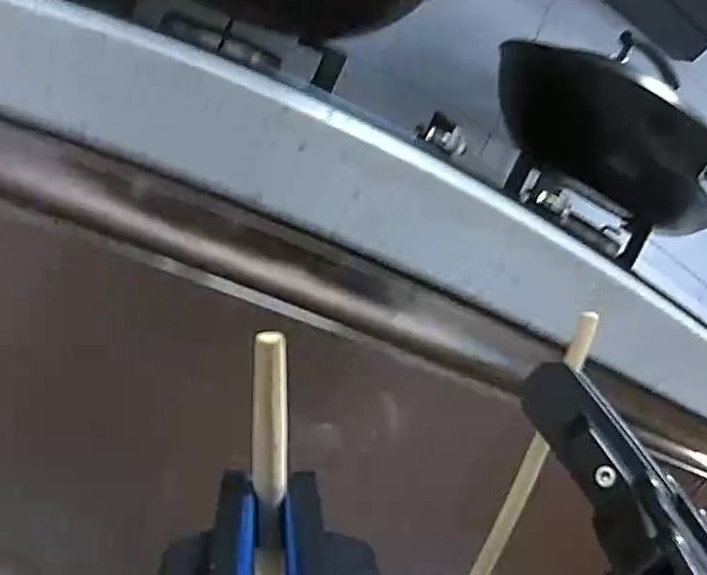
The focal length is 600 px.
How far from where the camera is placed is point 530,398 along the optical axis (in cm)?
16.5

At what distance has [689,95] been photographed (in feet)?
2.994

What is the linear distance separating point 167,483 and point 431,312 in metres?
0.152

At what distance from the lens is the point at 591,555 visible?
1.242ft

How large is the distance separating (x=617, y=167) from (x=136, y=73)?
48.0cm

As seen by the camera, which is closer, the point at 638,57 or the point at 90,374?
the point at 90,374

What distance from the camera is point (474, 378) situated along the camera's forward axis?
0.287 m

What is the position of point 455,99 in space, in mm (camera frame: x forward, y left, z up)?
(832, -152, 272)

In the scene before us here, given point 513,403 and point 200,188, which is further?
point 513,403

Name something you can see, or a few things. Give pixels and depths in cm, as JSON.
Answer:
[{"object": "chopstick", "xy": [270, 415], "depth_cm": 11.6}]

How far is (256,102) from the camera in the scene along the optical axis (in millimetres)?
213

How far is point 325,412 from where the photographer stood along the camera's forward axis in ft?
0.908

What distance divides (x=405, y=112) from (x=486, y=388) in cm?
60.9

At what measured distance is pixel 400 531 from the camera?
0.320 metres

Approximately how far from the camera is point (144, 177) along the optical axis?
218 millimetres

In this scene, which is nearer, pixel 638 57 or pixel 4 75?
pixel 4 75

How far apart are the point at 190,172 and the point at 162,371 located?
9.0cm

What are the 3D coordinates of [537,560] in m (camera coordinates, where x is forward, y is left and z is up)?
(0.364, -0.130, -0.181)
